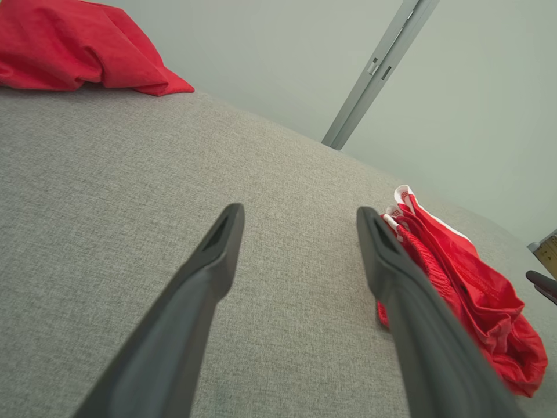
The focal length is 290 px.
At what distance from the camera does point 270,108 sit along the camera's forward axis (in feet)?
2.296

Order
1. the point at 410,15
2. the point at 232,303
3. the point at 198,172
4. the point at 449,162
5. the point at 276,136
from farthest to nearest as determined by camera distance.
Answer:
1. the point at 449,162
2. the point at 410,15
3. the point at 276,136
4. the point at 198,172
5. the point at 232,303

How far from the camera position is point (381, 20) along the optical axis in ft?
1.884

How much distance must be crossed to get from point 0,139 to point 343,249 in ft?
0.953

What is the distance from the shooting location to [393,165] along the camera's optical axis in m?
0.828

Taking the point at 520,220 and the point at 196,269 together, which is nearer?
the point at 196,269

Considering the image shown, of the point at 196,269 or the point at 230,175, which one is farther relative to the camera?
the point at 230,175

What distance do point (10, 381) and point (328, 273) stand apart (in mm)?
204

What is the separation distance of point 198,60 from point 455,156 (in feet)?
2.438

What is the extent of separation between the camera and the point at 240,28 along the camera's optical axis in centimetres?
56.5

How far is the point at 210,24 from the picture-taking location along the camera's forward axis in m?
0.555

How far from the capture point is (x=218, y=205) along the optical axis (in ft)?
0.804

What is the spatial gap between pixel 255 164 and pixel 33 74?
8.31 inches

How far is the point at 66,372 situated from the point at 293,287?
0.469 ft

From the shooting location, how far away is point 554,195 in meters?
0.873

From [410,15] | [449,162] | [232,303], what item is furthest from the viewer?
[449,162]

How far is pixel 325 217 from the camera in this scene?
29.9 centimetres

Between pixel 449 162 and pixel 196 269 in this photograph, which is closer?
pixel 196 269

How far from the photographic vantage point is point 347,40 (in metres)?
0.600

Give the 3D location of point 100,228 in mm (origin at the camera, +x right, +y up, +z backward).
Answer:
(-117, -13, -189)

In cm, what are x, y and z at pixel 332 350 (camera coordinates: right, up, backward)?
(3.8, -10.0, -20.0)

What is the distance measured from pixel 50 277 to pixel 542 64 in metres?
0.985

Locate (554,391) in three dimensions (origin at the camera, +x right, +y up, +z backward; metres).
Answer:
(0.281, -0.187, -0.262)
